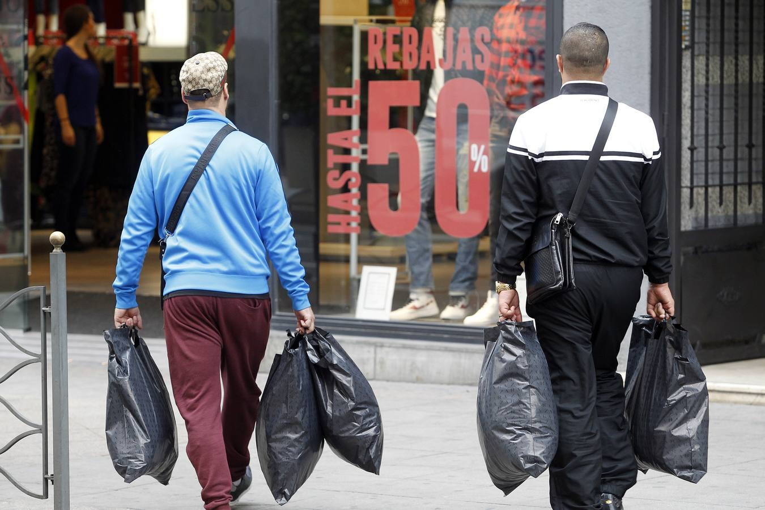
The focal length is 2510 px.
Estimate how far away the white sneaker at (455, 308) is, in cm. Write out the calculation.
Edge pixels: (441, 312), (470, 311)
Real size across the line of sight: about 20.0 cm
Size in the image = sqrt((470 - 441)^2 + (312 - 311)^2) = 29 px
Depth = focal length * real size / size in the image = 2510 * 20.0 / 29 = 1731.0 cm
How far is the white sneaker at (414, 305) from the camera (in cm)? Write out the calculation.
Edge pixels: (389, 314), (438, 307)
Real size across the line of sight: about 33.7 cm
Size in the image = sqrt((438 - 389)^2 + (314 - 307)^2) = 49 px
Depth = focal length * real size / size in the image = 2510 * 33.7 / 49 = 1726.3 cm
